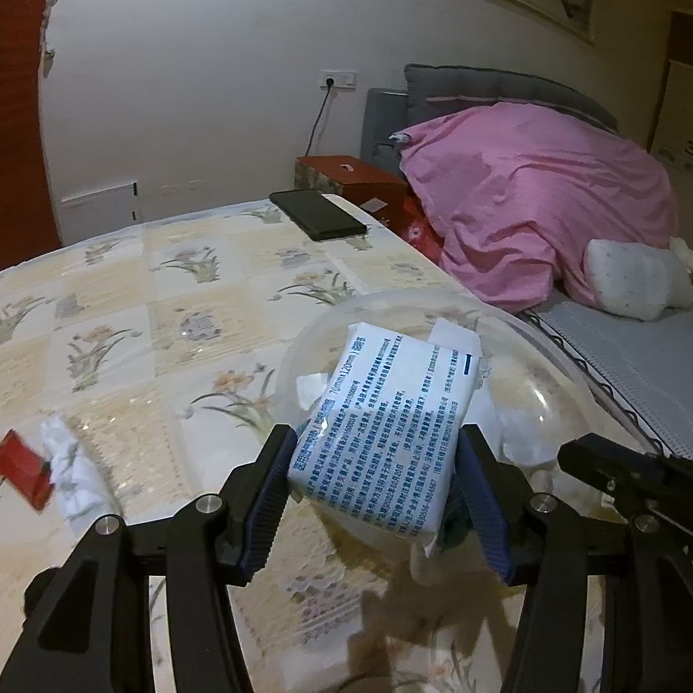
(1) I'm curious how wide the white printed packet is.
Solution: Looks like 4.7 cm.
